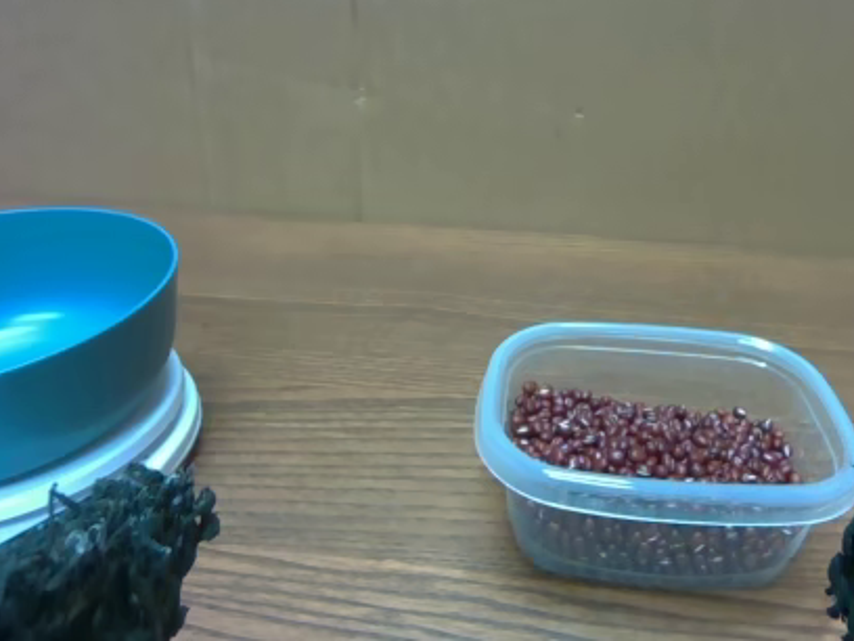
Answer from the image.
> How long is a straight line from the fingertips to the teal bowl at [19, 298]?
about 386 millimeters
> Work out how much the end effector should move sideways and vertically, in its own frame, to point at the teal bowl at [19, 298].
left 277 millimeters, then down 99 millimeters
